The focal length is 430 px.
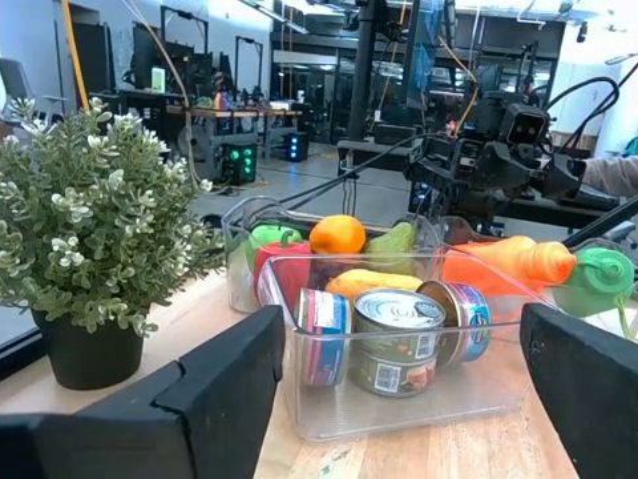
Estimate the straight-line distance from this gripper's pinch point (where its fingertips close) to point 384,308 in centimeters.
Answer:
29.6

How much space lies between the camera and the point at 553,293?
18.84 inches

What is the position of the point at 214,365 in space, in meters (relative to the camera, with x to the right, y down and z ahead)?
(-0.017, 0.021, 0.074)

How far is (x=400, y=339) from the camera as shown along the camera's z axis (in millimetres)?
312

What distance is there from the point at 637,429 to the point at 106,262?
31.6 centimetres

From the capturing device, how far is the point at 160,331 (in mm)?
476

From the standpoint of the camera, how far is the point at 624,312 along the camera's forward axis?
454 millimetres

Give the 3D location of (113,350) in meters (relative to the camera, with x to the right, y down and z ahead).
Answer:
(-0.168, 0.092, 0.372)

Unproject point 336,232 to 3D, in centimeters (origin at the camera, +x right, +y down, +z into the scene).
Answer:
(2.5, -1.0, 56.9)

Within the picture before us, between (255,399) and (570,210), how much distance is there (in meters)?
1.19

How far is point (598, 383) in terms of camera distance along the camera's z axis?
0.233 ft

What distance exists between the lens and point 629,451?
6.4cm

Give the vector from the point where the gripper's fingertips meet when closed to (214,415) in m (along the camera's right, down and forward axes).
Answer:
(-0.038, 0.008, -0.039)

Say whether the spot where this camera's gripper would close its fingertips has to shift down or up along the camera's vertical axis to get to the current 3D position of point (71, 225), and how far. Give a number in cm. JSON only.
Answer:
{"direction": "up", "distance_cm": 2.9}

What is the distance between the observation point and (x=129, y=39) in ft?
14.73

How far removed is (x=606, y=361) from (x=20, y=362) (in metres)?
0.47

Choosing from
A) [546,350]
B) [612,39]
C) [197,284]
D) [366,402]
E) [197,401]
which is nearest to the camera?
[197,401]

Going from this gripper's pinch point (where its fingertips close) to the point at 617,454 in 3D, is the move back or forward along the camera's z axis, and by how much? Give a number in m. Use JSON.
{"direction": "back", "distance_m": 0.041}

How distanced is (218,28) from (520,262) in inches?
201.12

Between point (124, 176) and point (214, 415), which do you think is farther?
point (124, 176)

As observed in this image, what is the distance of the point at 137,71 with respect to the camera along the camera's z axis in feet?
14.63

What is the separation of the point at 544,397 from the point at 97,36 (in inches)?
206.64

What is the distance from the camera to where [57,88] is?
481.0cm

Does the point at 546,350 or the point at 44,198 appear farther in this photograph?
the point at 44,198

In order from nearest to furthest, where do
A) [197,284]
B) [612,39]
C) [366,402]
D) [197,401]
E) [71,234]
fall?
[197,401]
[71,234]
[366,402]
[197,284]
[612,39]

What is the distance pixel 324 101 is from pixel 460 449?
16.192 feet

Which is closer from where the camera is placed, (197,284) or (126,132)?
(126,132)
